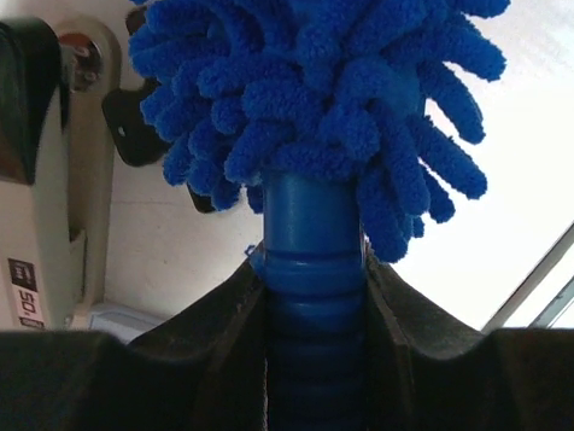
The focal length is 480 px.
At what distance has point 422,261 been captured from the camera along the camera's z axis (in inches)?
9.02

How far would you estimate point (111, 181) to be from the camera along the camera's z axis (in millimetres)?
249

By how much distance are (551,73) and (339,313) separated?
0.161 m

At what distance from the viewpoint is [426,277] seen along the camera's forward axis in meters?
0.231

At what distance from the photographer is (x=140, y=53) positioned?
0.114 m

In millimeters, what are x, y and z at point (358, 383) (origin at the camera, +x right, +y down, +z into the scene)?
(17, 39, 112)

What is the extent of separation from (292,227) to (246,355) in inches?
1.38

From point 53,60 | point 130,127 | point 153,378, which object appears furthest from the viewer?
point 130,127

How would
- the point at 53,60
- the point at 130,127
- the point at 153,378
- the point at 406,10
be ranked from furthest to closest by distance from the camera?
the point at 130,127 → the point at 53,60 → the point at 406,10 → the point at 153,378

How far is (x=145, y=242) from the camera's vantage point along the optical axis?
0.255 m

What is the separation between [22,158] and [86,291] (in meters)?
0.088

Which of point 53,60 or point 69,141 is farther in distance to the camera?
point 69,141

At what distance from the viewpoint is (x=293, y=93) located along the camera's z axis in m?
0.098

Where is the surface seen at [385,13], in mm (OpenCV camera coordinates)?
(20, -40, 91)

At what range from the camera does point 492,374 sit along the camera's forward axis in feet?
0.136

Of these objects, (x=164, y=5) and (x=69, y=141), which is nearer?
(x=164, y=5)

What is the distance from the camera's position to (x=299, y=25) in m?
0.098

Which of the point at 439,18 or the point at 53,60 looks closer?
the point at 439,18

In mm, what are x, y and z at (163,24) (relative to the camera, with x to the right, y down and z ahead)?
(-28, -43, 107)

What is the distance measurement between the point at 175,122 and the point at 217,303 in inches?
1.71

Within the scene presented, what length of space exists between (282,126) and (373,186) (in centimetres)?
2.4

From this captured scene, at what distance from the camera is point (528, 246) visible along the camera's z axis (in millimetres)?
218

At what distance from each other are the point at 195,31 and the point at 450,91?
6.2 cm
